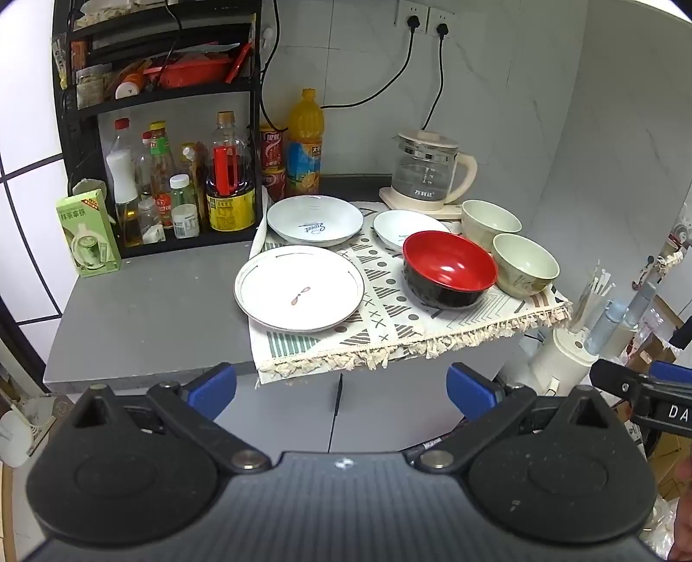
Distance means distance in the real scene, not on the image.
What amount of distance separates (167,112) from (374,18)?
52.3 cm

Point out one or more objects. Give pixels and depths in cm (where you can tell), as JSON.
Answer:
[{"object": "smaller white plate", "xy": [400, 229]}, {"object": "patterned cloth", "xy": [381, 320], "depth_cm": 48.2}, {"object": "orange juice bottle", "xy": [305, 143], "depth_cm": 64.9}, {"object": "red-and-black bowl", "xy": [449, 273], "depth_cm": 55.8}, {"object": "green carton", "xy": [89, 236], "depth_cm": 44.5}, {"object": "glass kettle", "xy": [426, 173]}]

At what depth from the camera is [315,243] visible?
0.58 m

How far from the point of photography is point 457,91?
74.4 centimetres

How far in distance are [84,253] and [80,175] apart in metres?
0.21

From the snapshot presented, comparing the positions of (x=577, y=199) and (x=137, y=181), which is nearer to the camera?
(x=137, y=181)

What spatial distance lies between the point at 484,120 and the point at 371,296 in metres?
0.73

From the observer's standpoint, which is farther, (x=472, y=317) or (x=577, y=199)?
(x=577, y=199)

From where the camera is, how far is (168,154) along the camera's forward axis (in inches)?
20.43

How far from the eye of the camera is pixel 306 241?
57.7 cm

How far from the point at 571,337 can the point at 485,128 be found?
72.8 centimetres

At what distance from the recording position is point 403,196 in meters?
0.74

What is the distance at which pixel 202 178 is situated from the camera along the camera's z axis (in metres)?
0.57

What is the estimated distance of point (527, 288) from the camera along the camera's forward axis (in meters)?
0.52

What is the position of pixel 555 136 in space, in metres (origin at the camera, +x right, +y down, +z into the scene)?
(0.820, -0.581, 0.940)

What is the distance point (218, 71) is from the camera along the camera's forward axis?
43.3 cm

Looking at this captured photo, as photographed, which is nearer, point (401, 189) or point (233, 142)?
point (233, 142)

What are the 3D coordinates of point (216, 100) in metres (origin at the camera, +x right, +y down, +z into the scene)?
(-0.279, -0.411, 0.582)
